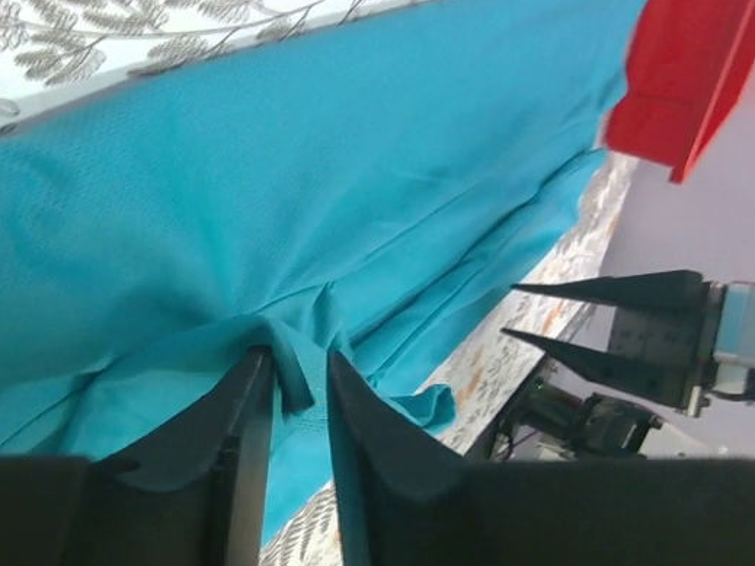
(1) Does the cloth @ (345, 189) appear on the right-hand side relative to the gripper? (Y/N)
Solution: Y
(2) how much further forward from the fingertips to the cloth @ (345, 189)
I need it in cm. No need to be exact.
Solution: About 9cm
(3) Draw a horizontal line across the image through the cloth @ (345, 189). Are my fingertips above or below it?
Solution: Below
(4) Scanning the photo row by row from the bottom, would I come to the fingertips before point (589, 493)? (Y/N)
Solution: N
